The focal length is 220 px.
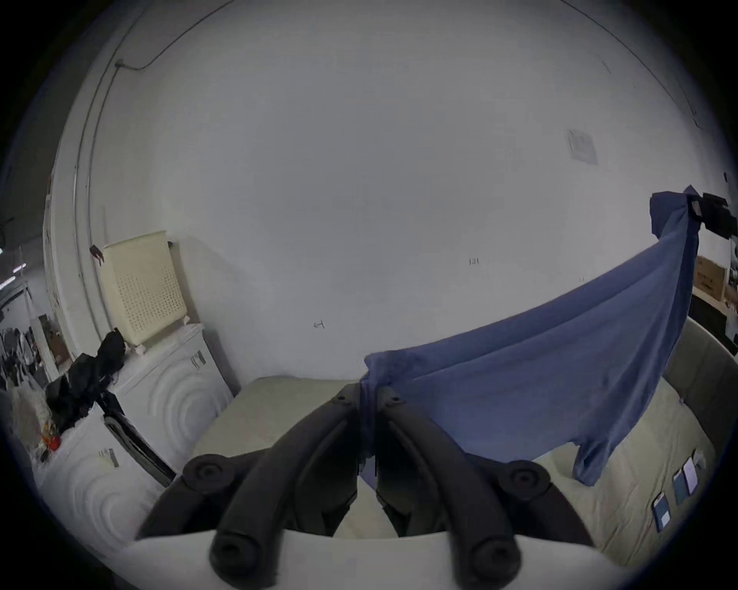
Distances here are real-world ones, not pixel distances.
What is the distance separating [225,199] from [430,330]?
1.03 metres

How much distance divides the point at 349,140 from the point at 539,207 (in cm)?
76.4

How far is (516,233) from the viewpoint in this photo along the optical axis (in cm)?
69.4

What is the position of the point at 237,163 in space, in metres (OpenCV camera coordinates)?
(-0.549, -0.553, 0.688)

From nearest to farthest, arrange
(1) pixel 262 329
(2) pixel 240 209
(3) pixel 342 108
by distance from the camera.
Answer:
1. (3) pixel 342 108
2. (2) pixel 240 209
3. (1) pixel 262 329

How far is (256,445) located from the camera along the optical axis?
0.57 m

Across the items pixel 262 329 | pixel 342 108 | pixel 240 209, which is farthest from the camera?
pixel 262 329

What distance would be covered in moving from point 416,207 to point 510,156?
440mm

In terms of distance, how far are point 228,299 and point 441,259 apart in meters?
0.96

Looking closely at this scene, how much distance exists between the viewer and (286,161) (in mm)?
680

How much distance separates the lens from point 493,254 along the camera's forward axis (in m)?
0.73

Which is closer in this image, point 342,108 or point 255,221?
point 342,108

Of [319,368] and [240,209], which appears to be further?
[319,368]

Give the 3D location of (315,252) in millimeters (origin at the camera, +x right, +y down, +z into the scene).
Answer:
(-203, -165, 792)

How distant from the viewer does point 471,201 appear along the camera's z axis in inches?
26.63

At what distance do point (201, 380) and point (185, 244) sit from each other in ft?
2.24

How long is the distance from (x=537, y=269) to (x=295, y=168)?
3.390 feet

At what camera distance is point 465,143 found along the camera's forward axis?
23.84 inches

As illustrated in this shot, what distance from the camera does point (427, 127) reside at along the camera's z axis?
0.60 meters

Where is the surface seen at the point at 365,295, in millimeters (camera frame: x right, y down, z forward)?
(-16, -3, 828)

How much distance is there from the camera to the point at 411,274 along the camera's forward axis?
0.79m

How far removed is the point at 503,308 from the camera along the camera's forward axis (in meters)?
0.79

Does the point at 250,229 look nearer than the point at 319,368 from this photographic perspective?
Yes
